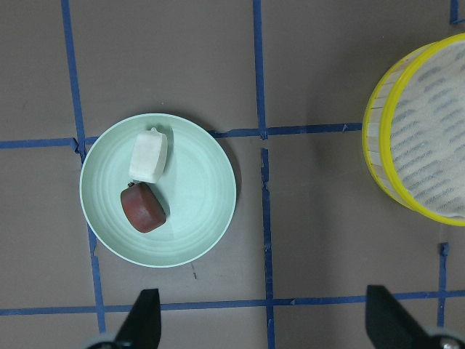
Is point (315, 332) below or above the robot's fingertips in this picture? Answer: below
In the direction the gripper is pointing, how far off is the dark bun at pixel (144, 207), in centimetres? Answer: 25.8 cm
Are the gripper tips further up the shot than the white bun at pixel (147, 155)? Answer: no
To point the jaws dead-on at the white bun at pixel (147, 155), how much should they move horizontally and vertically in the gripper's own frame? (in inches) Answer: left by 4.7 in, up by 2.1 in
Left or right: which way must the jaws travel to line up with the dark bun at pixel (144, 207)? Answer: left
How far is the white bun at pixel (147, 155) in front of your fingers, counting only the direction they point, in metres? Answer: 0.260 m
